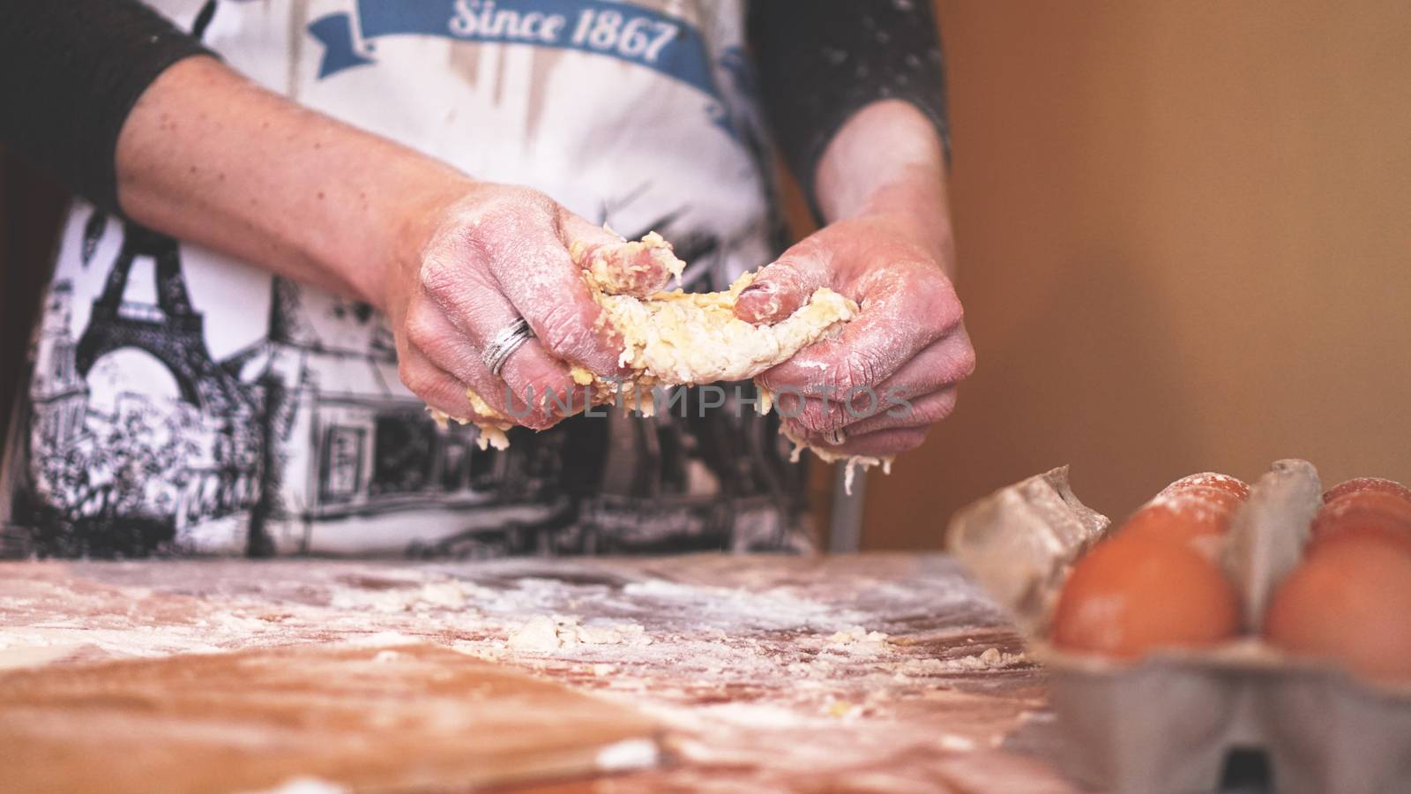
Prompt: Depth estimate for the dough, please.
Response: Roughly 55.3 cm from the viewpoint.

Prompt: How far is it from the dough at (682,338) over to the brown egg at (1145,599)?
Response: Approximately 21.9 cm.

